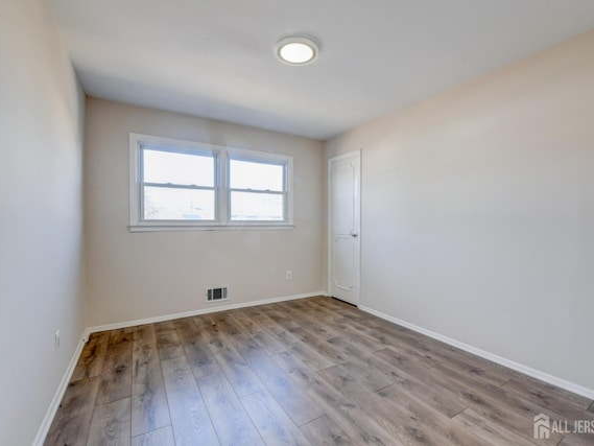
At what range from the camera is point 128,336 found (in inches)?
119

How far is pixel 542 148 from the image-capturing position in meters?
2.11

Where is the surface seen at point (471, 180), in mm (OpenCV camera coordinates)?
(1638, -401, 2589)

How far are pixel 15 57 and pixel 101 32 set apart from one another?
3.15ft

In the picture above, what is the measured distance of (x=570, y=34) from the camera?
190 centimetres

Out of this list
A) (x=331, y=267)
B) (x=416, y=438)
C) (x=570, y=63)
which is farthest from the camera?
(x=331, y=267)

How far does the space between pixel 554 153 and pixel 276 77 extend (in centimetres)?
234

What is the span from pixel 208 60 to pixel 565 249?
312cm

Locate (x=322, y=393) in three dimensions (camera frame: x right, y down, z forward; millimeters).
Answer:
(182, 1196, 1996)

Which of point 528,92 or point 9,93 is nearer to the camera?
point 9,93

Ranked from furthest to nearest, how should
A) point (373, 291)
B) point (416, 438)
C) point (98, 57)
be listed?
point (373, 291) > point (98, 57) > point (416, 438)

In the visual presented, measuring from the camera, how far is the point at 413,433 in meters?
1.59

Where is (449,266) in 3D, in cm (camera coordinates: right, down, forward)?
(152, 44, 276)

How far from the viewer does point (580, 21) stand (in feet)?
5.80

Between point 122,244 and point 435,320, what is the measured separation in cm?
349

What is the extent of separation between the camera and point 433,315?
2.90 metres

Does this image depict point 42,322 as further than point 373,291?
No

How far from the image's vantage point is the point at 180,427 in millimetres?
1700

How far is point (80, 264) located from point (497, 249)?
3.84m

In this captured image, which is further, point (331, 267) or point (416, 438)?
point (331, 267)

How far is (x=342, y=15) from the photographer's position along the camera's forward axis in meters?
1.80

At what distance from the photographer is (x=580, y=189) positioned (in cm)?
192

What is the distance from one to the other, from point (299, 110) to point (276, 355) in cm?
265
